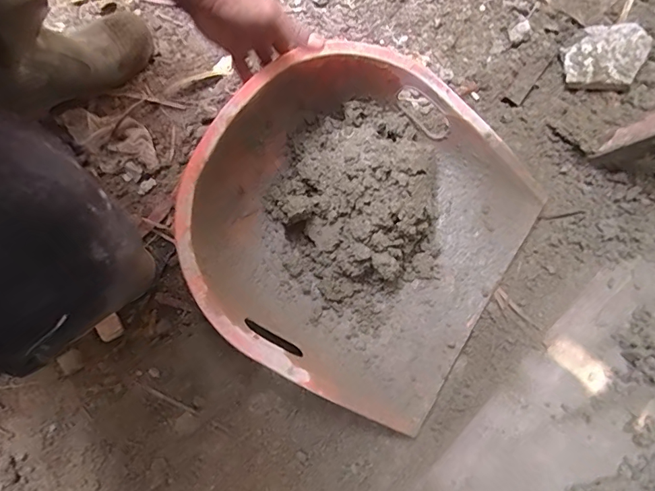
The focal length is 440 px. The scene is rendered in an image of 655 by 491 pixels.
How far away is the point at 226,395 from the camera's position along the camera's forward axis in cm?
59.2

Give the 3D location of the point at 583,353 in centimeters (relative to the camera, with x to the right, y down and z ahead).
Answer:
(33.8, 14.3, 57.1)

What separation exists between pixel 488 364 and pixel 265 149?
0.42m

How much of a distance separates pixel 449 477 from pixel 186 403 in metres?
0.35

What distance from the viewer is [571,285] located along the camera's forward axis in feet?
1.97

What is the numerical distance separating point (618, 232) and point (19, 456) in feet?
2.85

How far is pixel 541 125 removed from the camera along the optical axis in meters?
0.68

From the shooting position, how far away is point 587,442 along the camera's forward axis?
54.1cm

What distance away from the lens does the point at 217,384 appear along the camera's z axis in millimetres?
594

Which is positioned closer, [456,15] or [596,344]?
[596,344]

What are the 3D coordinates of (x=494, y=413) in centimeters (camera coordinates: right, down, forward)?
(21.4, 21.6, 55.6)

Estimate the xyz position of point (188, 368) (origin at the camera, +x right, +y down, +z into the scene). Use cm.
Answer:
(-18.8, 16.6, 59.7)

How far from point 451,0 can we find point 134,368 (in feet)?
2.51

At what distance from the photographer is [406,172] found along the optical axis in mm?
560

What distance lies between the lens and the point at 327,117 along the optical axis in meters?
0.62

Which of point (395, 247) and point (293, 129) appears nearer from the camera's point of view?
point (395, 247)

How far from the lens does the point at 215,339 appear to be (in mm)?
609

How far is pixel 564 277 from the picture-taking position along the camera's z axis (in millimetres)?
607

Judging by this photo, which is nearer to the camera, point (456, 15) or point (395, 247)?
point (395, 247)

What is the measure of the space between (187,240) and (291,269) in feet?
0.56

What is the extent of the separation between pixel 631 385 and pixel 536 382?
120 mm
